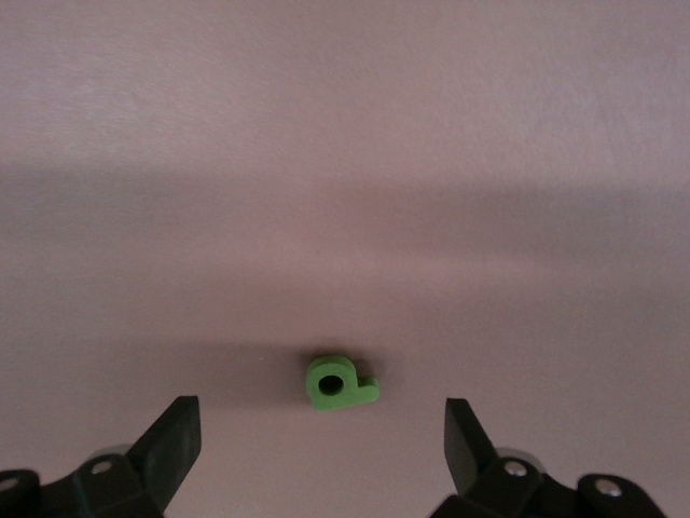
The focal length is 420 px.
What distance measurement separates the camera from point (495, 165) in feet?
0.573

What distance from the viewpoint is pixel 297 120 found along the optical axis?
0.556 feet

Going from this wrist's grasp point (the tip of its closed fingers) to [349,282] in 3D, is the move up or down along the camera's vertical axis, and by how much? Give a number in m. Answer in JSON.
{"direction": "up", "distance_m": 0.054}

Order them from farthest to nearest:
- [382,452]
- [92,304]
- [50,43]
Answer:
[382,452] → [92,304] → [50,43]

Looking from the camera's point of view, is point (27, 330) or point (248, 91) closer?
point (248, 91)

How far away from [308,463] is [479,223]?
0.144 metres

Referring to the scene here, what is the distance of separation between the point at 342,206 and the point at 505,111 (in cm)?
7.7

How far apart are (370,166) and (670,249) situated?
139mm

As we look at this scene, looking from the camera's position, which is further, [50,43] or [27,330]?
[27,330]

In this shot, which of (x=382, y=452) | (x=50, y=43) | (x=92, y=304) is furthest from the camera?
(x=382, y=452)

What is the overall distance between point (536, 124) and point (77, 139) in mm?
189

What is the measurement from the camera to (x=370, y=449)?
209 mm

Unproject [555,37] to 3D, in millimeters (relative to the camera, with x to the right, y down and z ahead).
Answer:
(81, -89, 162)

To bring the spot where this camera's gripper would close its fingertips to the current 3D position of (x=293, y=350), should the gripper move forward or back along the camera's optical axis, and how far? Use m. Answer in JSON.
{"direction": "forward", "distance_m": 0.030}

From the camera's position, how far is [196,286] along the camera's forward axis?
18.6 cm

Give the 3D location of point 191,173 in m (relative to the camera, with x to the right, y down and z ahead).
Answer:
(-0.066, -0.038, 0.174)

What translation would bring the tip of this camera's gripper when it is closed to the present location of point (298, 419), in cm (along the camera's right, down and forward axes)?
(-1.4, 1.4, 4.0)

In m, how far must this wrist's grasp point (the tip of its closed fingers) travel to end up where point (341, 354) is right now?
0.038

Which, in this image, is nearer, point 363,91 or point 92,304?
point 363,91

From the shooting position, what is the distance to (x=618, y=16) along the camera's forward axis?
0.161 metres

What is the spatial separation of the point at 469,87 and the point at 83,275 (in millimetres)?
184

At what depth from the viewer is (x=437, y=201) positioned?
0.178 m

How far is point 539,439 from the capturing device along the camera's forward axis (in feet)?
0.686

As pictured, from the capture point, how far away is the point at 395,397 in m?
0.202

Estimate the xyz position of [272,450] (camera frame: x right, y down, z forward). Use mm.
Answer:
(-38, 94, 208)

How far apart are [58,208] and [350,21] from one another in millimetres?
144

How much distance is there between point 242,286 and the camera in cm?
18.7
